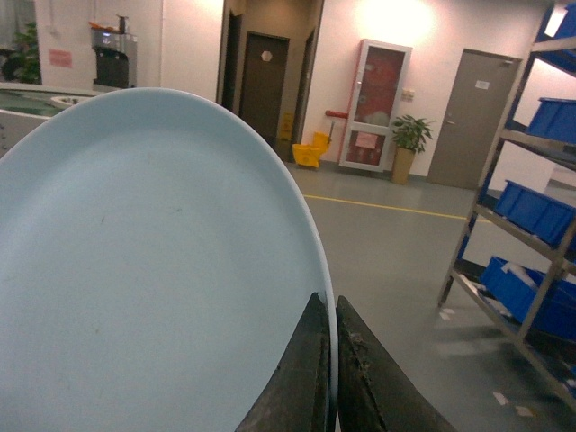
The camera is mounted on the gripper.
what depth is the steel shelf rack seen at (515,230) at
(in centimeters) Maybe 167.2 cm.
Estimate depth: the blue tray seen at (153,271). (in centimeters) Estimated at 13.1 cm.
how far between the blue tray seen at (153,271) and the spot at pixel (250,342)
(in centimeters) About 4.7 cm apart.
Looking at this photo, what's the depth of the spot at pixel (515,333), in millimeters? About 1602 mm from the camera.
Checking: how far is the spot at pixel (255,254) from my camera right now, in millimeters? About 119 mm from the camera.
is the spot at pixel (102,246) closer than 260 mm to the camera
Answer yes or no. yes
